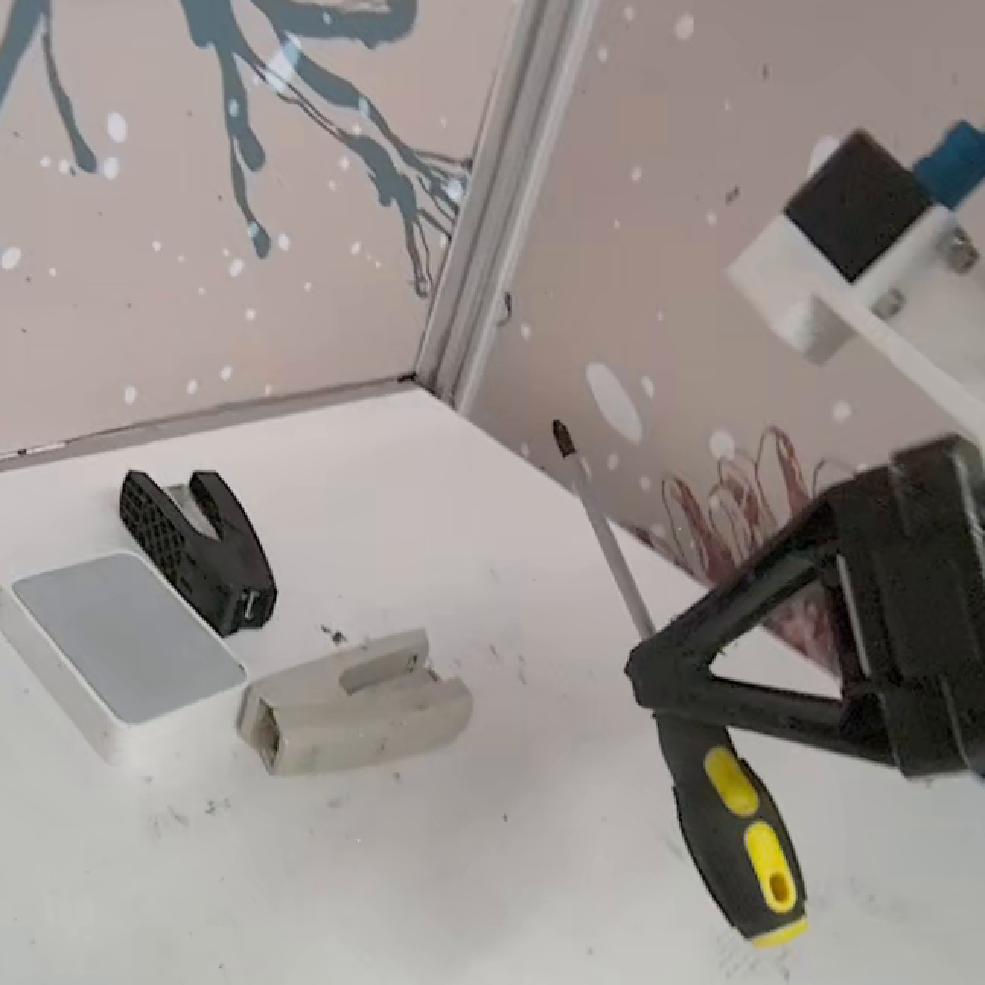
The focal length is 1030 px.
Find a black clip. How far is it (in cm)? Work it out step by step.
Position in the image: (218, 573)
Opposite edges: (165, 489), (261, 626)
Span in pixels = √((261 − 165)² + (626 − 489)²) = 167 px
Physical span ≈ 8.3 cm
Distance from the camera = focal length × physical span / span in pixels = 1030 × 8.3 / 167 = 51.2 cm
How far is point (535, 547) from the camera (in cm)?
65.3
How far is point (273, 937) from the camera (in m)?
0.377
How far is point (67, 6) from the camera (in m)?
0.514
